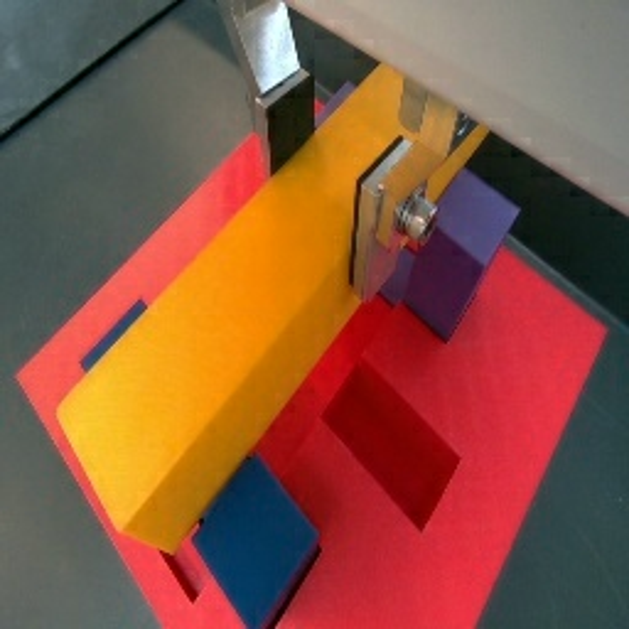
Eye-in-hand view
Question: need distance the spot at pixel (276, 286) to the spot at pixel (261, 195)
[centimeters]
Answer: 2.8cm

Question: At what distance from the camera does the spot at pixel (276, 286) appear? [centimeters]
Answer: Depth: 12.1cm.

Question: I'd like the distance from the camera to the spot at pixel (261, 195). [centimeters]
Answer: Somewhere near 13.4cm.

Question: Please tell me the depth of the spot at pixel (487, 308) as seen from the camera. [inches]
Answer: 8.5in from the camera.

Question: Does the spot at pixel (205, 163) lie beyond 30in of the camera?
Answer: No

